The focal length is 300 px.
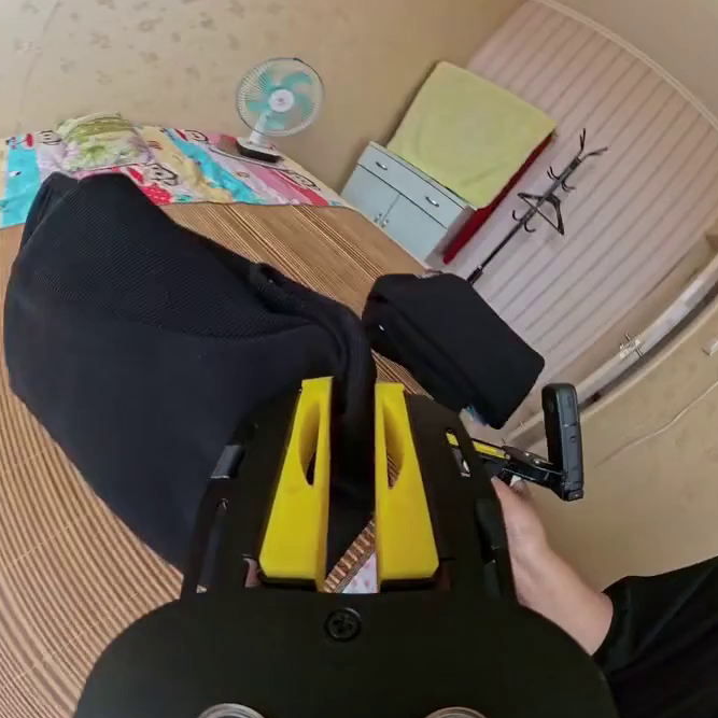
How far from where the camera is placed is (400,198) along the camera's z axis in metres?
2.32

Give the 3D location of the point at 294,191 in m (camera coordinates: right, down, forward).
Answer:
(-0.281, -0.745, 1.225)

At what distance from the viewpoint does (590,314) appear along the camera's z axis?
7.771ft

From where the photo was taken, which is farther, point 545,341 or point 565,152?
point 545,341

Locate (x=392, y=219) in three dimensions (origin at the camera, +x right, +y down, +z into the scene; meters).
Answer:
(0.275, -1.166, 2.397)

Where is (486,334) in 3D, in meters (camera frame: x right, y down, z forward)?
(0.322, -0.066, 0.736)

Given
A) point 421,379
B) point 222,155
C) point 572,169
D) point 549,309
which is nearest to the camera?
point 421,379

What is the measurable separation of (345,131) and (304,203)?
4.255ft

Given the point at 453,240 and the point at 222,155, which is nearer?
the point at 222,155

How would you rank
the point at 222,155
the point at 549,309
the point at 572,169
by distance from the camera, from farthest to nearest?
1. the point at 549,309
2. the point at 572,169
3. the point at 222,155

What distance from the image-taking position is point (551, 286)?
2.48 metres

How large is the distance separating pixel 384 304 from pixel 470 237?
2169 mm

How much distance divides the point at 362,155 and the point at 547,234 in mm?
1752

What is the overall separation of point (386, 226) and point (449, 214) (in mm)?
522

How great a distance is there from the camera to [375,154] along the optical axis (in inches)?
89.75

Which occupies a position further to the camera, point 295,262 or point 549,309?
point 549,309

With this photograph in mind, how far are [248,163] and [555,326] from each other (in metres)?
2.84

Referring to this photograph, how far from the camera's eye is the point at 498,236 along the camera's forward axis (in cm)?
249.8

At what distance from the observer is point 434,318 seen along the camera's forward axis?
28.03 inches

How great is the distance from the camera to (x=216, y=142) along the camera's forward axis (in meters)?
1.25

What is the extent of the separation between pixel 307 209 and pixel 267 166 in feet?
1.52

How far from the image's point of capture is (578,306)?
7.917 ft

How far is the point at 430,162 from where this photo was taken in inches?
89.79
